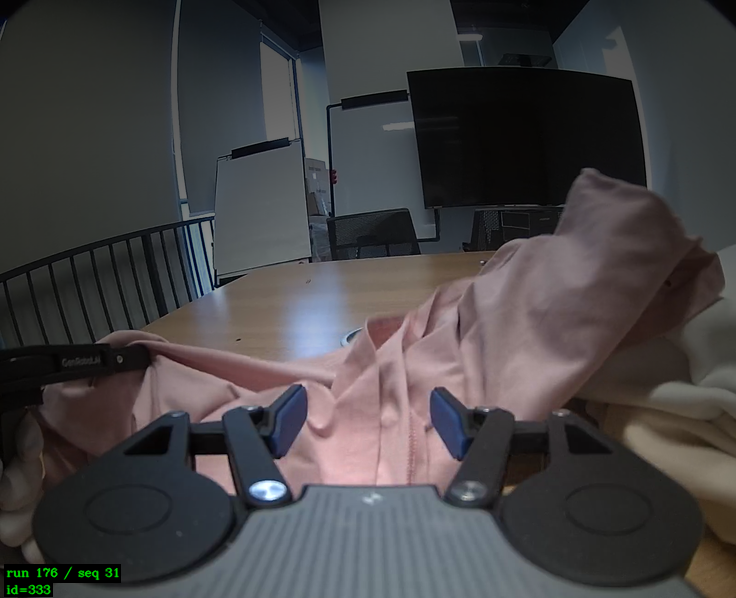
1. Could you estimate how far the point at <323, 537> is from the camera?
4.6 cm
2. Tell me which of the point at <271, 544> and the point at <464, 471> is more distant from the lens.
The point at <464, 471>
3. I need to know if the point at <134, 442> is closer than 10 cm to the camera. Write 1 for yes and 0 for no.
1
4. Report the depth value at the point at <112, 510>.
4.2 cm
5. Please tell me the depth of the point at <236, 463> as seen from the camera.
6.7 cm
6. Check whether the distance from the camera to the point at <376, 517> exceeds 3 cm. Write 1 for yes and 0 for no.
1
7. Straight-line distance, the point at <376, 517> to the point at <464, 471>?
2.3 cm
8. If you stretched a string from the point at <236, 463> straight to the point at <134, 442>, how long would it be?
3.3 cm
